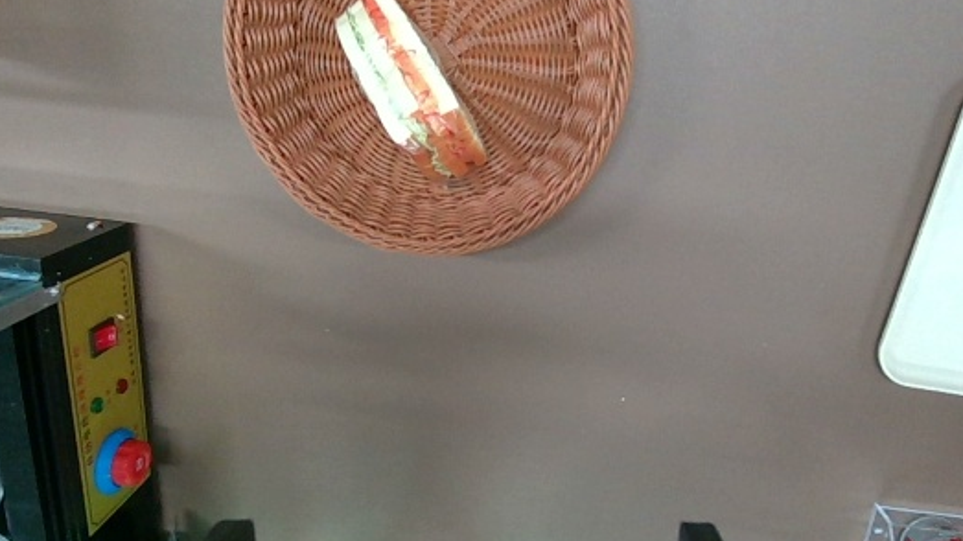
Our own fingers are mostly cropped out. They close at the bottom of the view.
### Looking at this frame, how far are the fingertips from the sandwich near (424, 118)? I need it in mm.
335 mm

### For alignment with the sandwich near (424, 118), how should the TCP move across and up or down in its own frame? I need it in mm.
left: 50 mm; up: 119 mm

